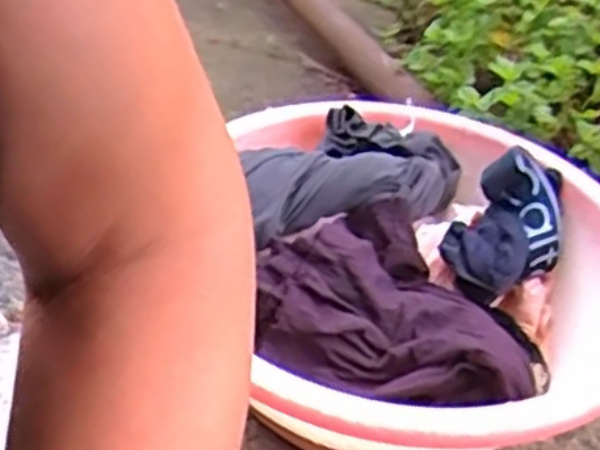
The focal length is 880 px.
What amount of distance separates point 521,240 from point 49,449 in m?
0.464

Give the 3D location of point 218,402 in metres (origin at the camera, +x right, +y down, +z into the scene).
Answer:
(-0.024, 0.053, 0.263)

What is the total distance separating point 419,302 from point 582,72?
1.131ft

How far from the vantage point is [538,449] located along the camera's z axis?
2.035ft

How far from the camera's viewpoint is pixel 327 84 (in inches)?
43.59

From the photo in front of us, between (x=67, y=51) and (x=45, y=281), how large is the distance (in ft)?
0.312

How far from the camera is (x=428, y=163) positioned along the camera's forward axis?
2.271 feet

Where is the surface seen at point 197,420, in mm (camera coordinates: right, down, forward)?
(-30, 57, 259)

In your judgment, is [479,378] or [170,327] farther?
[479,378]

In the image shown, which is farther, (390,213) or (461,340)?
(390,213)

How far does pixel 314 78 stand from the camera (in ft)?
3.709

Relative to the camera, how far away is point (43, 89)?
0.208 meters

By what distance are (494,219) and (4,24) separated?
514 mm

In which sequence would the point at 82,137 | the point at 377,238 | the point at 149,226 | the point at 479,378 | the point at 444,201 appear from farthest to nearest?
the point at 444,201 > the point at 377,238 > the point at 479,378 > the point at 149,226 > the point at 82,137

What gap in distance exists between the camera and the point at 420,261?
2.118ft

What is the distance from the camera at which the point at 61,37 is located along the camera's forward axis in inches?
7.82

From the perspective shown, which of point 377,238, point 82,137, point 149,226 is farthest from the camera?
point 377,238

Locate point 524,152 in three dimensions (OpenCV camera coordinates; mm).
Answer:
(175, -56, 686)

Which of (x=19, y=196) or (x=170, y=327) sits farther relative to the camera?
(x=170, y=327)

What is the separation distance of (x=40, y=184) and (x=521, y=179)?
1.691 feet

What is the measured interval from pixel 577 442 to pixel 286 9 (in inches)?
28.78

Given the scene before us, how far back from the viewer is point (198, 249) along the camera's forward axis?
0.864ft

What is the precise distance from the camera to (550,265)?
680 mm
